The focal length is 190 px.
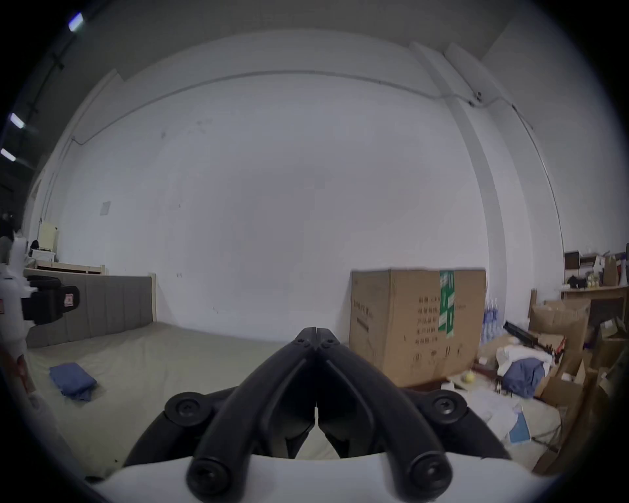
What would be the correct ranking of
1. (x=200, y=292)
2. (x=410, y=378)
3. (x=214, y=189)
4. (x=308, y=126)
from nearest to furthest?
(x=410, y=378)
(x=200, y=292)
(x=214, y=189)
(x=308, y=126)

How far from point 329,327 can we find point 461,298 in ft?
2.685

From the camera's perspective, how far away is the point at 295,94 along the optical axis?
141.6 cm

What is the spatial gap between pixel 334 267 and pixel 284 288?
1.171 ft

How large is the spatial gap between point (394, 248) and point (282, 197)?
875 millimetres

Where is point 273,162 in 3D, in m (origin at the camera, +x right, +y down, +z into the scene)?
(-0.313, -0.677, 1.296)

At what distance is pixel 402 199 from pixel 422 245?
39.1 centimetres

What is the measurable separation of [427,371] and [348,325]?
0.652 m

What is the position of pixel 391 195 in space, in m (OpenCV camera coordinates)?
(0.590, -0.430, 1.302)

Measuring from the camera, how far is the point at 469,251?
129.2cm

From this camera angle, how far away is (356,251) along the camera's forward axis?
123.8cm

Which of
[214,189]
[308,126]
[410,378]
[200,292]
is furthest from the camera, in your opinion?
[308,126]

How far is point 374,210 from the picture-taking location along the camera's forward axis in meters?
1.280

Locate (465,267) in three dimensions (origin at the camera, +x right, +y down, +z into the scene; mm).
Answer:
(1320, 138, 1274)

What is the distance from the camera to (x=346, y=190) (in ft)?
4.229

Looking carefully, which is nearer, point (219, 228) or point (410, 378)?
point (410, 378)

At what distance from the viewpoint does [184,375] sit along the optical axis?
525 millimetres

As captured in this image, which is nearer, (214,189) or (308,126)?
(214,189)

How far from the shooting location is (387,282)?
62.9 cm

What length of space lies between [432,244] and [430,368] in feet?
3.259

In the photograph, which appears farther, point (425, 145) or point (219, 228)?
point (425, 145)

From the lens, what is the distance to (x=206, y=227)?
121.0 cm

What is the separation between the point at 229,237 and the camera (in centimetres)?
121.0
